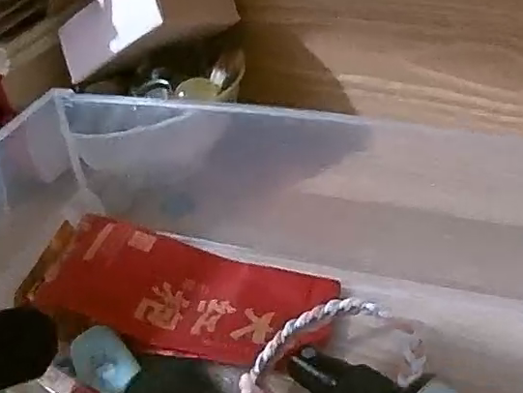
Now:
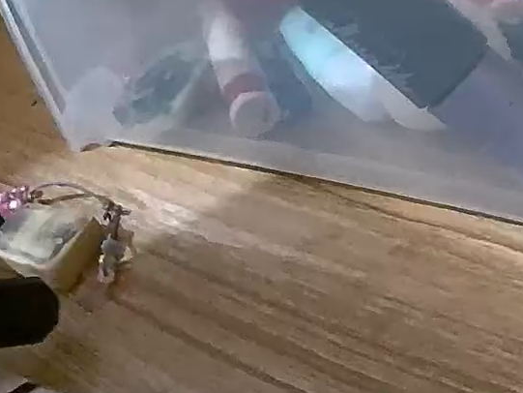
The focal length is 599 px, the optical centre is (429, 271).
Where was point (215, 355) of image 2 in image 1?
out of view
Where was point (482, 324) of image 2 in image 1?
out of view
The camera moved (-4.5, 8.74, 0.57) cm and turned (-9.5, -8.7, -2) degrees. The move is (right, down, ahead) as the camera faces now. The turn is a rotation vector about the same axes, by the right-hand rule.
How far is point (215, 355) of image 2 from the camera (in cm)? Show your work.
In image 1: out of view, so can't triangulate
Depth by eye ≈ 14.6 cm
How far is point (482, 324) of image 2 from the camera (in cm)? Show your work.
In image 1: out of view, so can't triangulate
Depth by eye ≈ 14.8 cm
